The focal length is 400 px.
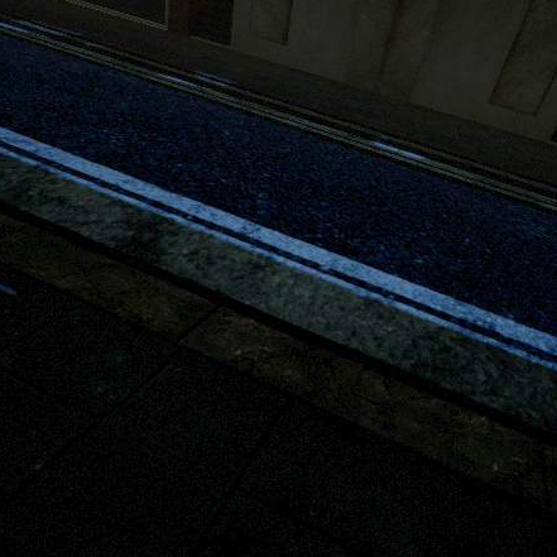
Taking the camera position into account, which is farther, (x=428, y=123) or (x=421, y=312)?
(x=428, y=123)

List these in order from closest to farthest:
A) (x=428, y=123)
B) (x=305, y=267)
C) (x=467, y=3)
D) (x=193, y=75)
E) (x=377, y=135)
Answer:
(x=305, y=267) → (x=377, y=135) → (x=193, y=75) → (x=428, y=123) → (x=467, y=3)

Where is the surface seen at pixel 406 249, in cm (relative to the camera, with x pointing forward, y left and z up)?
(248, -79, 17)

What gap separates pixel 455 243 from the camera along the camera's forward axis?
2.73 m

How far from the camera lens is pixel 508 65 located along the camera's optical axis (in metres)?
8.42

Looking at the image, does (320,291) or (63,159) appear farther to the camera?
(63,159)

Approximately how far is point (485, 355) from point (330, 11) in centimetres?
1002

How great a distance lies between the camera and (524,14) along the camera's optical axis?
26.5ft

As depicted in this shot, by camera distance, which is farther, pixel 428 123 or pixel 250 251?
pixel 428 123

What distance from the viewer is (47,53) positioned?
551 centimetres

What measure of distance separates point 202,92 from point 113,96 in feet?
4.74

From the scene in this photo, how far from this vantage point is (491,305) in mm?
2062

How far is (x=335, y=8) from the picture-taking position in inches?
374

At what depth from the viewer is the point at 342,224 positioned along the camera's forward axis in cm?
263

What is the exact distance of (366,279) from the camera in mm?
2052

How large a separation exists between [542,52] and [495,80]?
883mm

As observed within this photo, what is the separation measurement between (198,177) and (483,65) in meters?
8.40

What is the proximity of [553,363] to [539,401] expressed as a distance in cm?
32

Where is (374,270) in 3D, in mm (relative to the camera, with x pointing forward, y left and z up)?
(2151, -518, 35)

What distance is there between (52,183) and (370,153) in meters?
3.23

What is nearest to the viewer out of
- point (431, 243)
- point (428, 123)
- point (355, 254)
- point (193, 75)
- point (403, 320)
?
point (403, 320)

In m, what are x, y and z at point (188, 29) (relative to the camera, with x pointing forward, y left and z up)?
(11.15, 2.20, 6.16)

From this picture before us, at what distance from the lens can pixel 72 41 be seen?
6788mm
